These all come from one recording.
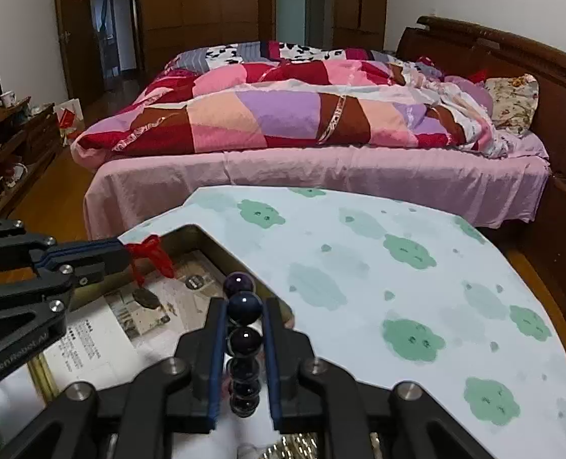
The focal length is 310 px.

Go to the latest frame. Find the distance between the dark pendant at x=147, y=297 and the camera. 27.5 cm.
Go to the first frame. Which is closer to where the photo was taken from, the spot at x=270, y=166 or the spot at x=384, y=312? The spot at x=384, y=312.
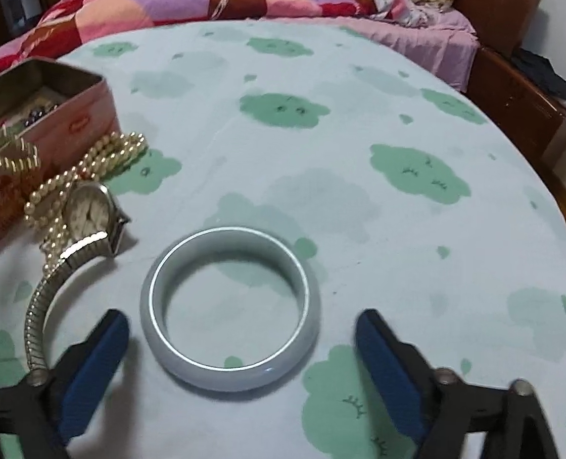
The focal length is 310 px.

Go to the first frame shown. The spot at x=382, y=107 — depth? 101.2 cm.
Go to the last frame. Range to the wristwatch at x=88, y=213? 13.2 cm.
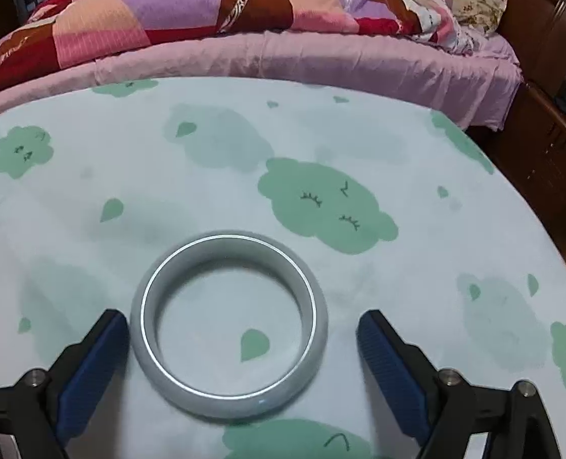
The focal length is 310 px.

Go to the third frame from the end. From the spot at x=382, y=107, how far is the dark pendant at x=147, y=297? 101.9 cm.
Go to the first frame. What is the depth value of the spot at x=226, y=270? 29.8 cm.
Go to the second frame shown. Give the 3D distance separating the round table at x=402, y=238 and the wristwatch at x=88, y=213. 16.1 cm.
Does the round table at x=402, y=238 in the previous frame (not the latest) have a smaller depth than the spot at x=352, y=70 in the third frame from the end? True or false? True.
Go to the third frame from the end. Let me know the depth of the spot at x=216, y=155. 84.4 cm.
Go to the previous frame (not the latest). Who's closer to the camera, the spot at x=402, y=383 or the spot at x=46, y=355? The spot at x=402, y=383.
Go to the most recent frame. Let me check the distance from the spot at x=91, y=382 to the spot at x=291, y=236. 9.7 cm.
